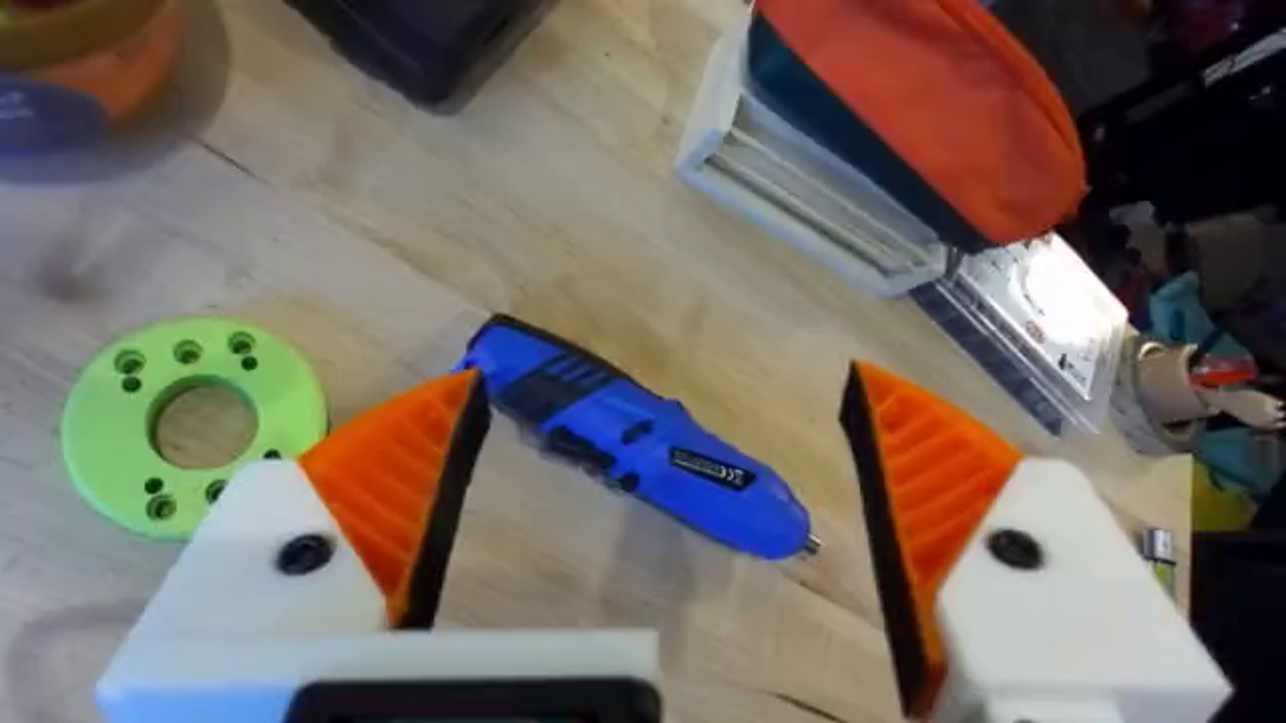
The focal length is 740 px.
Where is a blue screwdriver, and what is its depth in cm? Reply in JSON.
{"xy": [644, 446], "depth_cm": 35.1}
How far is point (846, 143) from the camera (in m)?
0.44
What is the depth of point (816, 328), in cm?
48.0
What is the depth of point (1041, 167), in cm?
42.8
